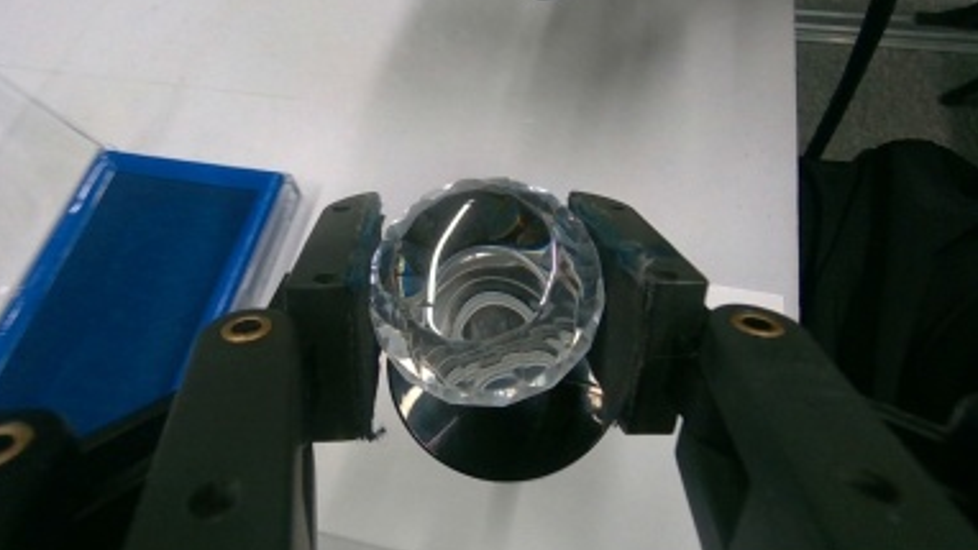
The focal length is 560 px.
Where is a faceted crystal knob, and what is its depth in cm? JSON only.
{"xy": [485, 272], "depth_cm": 9.0}
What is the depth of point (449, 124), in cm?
23.7
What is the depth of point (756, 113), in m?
0.22
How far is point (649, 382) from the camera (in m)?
0.08
